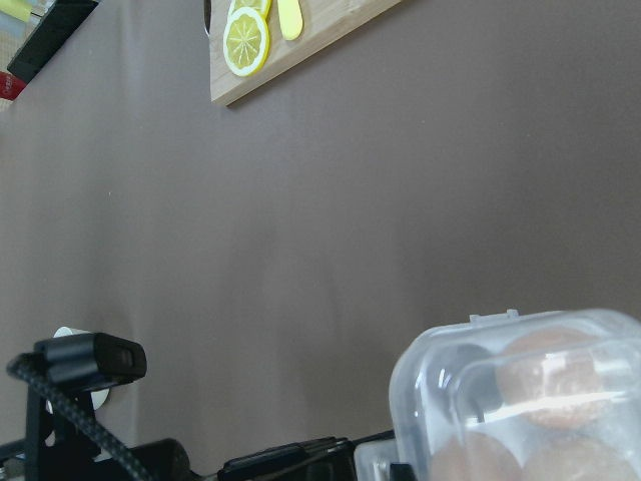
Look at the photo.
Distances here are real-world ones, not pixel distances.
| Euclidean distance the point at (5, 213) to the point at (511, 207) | 115.1 centimetres |
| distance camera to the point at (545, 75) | 25.0 centimetres |
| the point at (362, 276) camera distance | 32.2 centimetres |
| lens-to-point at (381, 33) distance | 33.4 centimetres |
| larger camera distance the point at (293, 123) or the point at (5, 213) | the point at (5, 213) |
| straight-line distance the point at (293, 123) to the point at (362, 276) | 15.0 centimetres |
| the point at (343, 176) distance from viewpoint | 34.4 centimetres |
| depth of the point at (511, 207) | 25.5 centimetres |
